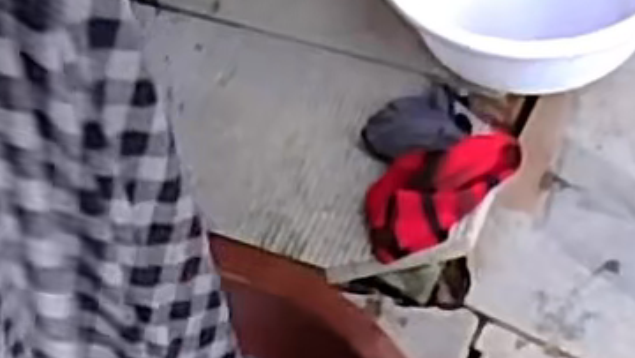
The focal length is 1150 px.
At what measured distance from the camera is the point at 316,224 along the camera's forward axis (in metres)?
1.37

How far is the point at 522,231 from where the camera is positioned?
4.741ft

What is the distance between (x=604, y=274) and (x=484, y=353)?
0.17m

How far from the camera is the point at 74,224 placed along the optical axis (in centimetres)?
55.7

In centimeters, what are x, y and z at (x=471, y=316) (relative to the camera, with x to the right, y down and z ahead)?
(18.4, 16.5, 140.2)

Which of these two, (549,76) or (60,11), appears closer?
(60,11)

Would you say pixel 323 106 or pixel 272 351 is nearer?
pixel 272 351

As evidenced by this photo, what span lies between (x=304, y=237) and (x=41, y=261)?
0.86m

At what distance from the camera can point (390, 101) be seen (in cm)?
141.6

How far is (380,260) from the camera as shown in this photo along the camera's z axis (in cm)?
134.1

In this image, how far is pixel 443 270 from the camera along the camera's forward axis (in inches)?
55.42

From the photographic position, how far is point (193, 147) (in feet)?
4.67

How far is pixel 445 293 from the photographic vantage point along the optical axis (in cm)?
141.0

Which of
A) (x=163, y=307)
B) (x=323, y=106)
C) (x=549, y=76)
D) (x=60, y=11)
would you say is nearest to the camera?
(x=60, y=11)

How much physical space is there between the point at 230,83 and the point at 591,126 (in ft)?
1.54

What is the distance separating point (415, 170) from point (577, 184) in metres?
0.30

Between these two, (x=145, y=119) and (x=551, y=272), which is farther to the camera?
(x=551, y=272)

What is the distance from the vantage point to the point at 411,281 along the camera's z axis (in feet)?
4.61

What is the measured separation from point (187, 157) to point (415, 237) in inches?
11.99

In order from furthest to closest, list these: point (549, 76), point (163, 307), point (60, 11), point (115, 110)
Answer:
point (549, 76) > point (163, 307) > point (115, 110) > point (60, 11)

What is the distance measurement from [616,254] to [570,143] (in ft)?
0.53

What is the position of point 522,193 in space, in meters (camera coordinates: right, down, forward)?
(0.256, 0.018, 1.464)

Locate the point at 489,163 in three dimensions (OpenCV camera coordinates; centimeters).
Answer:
(19.3, -1.8, 131.7)
